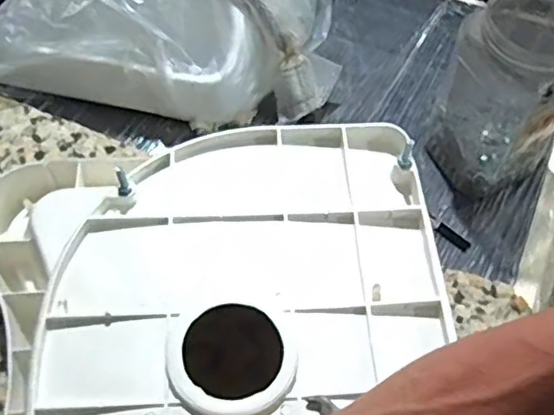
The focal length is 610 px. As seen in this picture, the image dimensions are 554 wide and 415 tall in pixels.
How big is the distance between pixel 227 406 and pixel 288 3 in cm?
70.8

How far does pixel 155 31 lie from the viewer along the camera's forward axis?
92.5 cm

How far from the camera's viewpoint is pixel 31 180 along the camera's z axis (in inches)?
32.36

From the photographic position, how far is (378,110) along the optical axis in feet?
3.421

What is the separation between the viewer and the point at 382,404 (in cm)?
33.2

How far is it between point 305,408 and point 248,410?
4.8 centimetres

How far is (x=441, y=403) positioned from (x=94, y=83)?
33.06 inches

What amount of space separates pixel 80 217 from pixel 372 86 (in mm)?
562

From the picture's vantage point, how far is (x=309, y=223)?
0.597m

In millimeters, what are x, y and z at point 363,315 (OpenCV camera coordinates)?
(79, 99, 550)

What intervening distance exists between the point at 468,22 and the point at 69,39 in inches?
22.69

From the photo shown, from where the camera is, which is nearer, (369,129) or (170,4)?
(369,129)

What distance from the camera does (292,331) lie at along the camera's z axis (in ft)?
1.763

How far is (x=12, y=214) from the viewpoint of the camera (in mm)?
811

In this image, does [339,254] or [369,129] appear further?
[369,129]

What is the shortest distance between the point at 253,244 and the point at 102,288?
14.4 cm

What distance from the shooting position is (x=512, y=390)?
0.958 feet

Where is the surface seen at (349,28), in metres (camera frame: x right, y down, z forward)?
(0.132, -0.327, 1.138)

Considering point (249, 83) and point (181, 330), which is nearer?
point (181, 330)

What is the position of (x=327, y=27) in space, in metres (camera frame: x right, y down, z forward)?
(0.094, -0.332, 1.153)

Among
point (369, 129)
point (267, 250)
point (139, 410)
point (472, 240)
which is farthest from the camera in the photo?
point (472, 240)

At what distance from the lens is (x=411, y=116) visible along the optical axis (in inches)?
40.70

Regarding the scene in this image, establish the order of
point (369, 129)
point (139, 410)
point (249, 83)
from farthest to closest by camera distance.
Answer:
point (249, 83) > point (369, 129) > point (139, 410)
